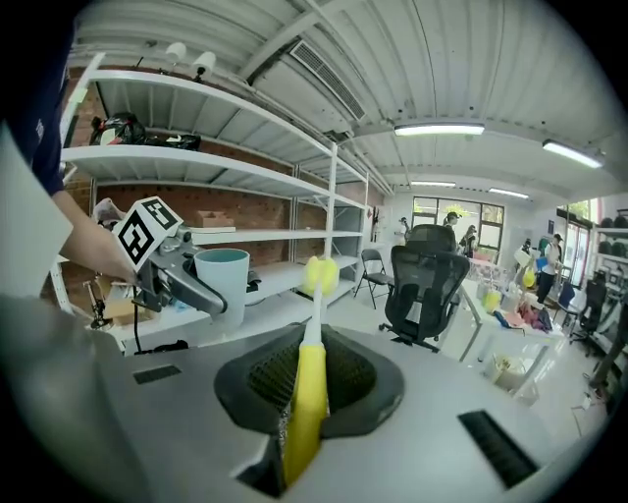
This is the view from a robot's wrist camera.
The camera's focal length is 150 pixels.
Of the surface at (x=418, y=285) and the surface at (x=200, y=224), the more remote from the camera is the surface at (x=418, y=285).
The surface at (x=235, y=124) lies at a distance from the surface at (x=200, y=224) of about 32.2 inches.
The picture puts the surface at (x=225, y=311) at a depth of 7.1 inches.
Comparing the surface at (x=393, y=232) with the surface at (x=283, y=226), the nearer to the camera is the surface at (x=283, y=226).
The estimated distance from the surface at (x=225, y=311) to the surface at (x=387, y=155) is 158.6 inches.
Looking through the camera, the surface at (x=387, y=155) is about 114.7 inches away.
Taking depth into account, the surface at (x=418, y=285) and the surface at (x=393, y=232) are 176.5 inches apart.
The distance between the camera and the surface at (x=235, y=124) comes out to 32.4 inches.
